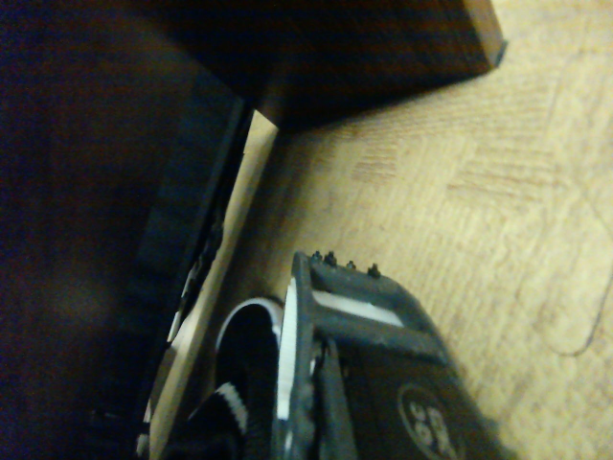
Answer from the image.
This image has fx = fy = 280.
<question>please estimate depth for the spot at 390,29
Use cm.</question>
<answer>Approximately 8 centimetres.</answer>
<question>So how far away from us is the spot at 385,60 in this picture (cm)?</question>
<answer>Approximately 10 centimetres.</answer>
